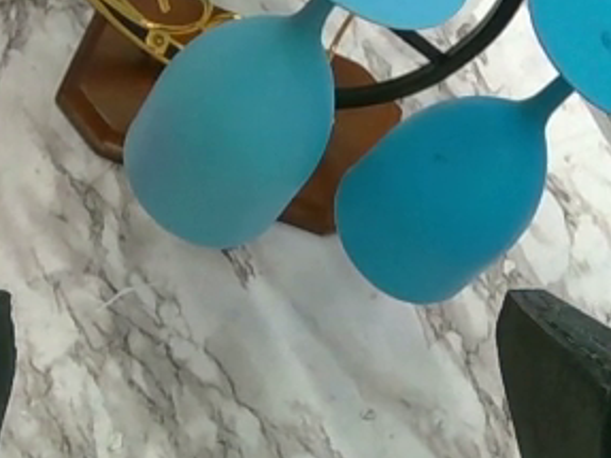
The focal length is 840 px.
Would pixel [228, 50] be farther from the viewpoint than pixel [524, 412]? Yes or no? Yes
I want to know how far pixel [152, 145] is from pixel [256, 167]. About 51 millimetres
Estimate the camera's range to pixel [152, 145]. About 359 millimetres
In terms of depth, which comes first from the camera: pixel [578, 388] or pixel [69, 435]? Pixel [578, 388]
